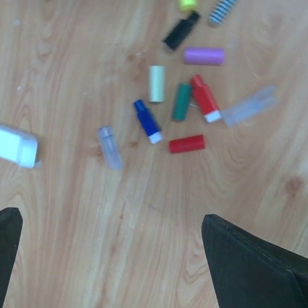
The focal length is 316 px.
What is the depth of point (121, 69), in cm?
29.0
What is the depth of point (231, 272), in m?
0.11
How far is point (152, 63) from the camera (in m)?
0.28
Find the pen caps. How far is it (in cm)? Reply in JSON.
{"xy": [177, 110], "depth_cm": 27.1}
